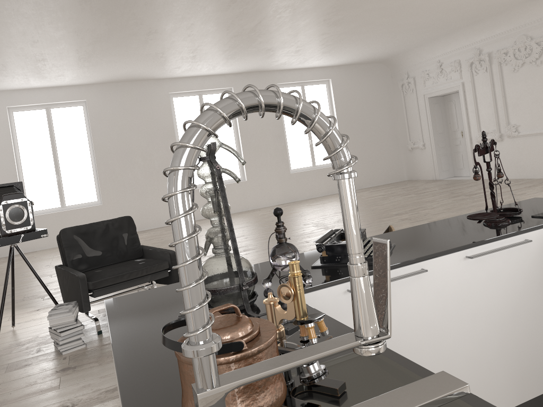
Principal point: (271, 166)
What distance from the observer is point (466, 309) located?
206 centimetres

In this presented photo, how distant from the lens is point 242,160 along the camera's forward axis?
1708 millimetres

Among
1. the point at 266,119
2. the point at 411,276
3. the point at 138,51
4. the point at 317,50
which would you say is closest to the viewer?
the point at 411,276

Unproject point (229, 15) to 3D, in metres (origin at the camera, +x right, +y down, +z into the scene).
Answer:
(-0.70, -2.50, 7.80)

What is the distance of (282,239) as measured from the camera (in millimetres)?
1833

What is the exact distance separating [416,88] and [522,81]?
360 centimetres

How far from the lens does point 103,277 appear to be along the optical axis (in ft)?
14.3

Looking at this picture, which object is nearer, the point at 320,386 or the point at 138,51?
the point at 320,386

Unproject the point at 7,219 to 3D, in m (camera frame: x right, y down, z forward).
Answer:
(-2.48, 0.50, 4.40)

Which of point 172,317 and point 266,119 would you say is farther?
point 266,119

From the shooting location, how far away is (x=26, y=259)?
15.2 feet

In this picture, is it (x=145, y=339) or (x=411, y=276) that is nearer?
(x=145, y=339)

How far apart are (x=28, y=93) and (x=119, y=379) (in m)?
11.5

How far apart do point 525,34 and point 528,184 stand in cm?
339

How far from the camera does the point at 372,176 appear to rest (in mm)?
14599

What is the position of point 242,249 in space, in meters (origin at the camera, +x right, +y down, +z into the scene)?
(-0.46, 1.33, 7.42)

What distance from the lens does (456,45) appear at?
12312 millimetres

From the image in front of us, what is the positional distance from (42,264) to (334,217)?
5.74m

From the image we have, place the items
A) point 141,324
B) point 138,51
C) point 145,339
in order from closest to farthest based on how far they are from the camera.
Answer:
point 145,339 < point 141,324 < point 138,51

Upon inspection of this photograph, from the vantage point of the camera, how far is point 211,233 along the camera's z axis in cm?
163

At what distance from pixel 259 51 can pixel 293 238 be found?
4.87 metres

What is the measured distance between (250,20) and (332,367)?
7773 mm

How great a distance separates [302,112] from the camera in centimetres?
41
